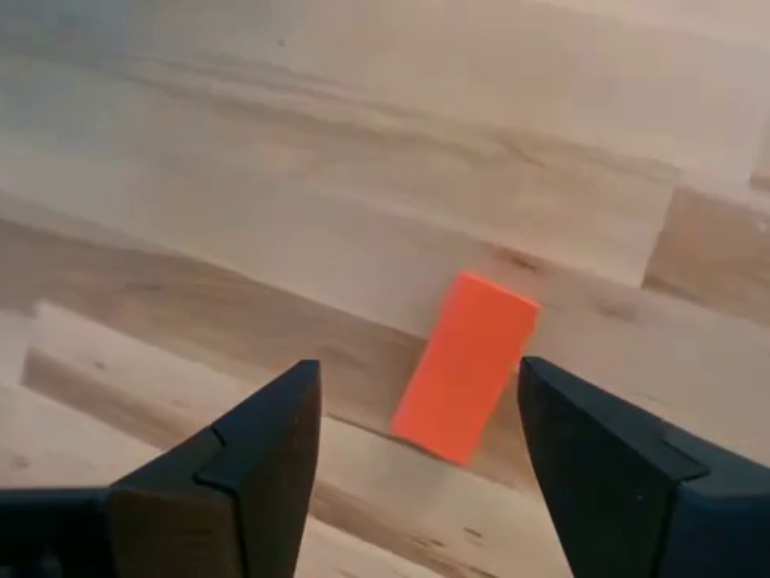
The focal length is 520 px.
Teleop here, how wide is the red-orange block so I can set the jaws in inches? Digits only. 1.1
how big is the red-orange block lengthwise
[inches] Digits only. 2.4
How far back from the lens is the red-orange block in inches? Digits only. 6.8
